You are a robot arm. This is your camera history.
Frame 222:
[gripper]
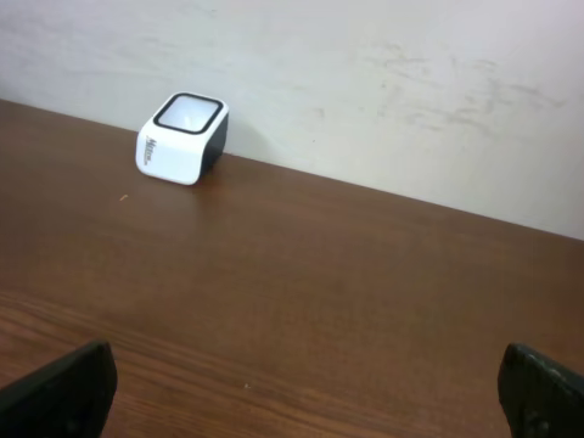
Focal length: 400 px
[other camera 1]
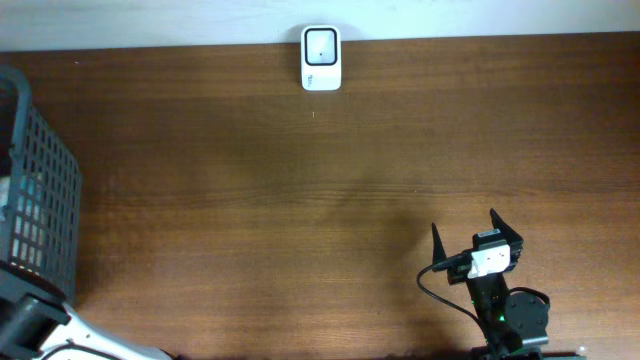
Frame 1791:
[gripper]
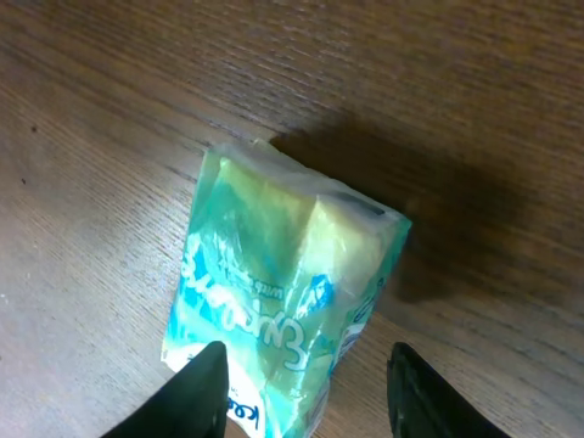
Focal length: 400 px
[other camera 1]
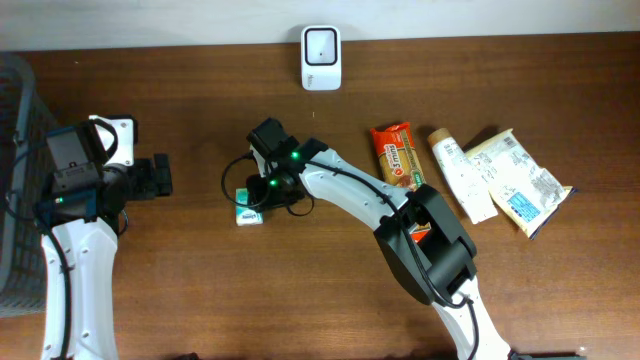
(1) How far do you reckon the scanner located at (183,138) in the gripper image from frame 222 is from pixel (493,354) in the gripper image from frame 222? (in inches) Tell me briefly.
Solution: The distance is about 16.8 inches.
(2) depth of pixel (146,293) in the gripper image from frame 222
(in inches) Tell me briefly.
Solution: The depth is 13.7 inches.
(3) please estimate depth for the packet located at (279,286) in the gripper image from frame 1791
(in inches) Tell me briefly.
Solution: Maybe 3.6 inches.
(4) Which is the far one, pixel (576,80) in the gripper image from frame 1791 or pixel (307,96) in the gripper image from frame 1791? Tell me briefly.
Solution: Pixel (307,96) in the gripper image from frame 1791 is the more distant one.
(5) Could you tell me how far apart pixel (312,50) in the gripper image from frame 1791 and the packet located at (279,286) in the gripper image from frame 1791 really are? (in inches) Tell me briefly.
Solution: I'd say 2.6 inches.
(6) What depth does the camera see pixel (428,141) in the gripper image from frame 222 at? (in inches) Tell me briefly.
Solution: 23.0 inches.
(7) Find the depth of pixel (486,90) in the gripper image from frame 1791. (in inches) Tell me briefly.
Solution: The camera is 3.6 inches from pixel (486,90) in the gripper image from frame 1791.
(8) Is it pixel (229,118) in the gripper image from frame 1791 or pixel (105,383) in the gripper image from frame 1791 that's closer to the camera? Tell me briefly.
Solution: It looks like pixel (229,118) in the gripper image from frame 1791 is nearer.
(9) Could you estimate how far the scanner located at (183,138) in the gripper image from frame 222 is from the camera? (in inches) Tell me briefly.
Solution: Roughly 20.2 inches.
